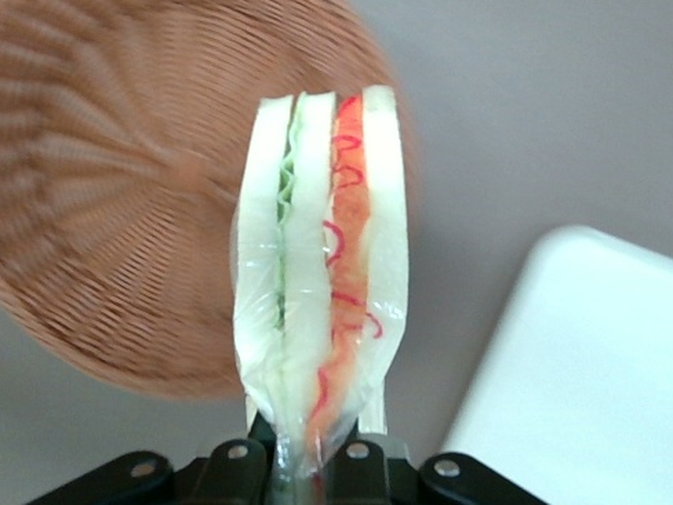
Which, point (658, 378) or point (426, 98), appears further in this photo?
point (658, 378)

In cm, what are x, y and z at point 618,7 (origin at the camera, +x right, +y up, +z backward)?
(18.5, 16.0, -33.7)

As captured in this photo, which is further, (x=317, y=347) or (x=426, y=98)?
(x=426, y=98)

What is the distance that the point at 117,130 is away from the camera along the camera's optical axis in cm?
36.6

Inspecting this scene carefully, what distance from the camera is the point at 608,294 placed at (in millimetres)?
379

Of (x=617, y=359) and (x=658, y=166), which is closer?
(x=658, y=166)

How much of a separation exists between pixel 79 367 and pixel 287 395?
0.280 metres

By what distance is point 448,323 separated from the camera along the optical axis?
0.395m

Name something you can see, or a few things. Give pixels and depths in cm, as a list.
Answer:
- sandwich (319,298): 14.4 cm
- basket (90,162): 37.2 cm

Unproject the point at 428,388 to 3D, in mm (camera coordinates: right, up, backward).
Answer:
(70, -103, -409)

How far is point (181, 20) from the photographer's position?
34.6cm

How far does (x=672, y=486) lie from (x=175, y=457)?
1.286 ft

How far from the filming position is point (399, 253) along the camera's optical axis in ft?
0.481

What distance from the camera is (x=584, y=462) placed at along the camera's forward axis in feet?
1.349

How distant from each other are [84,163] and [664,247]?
411 millimetres

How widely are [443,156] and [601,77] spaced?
0.117 meters

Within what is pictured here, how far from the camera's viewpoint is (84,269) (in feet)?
1.280

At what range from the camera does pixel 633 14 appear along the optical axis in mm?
338
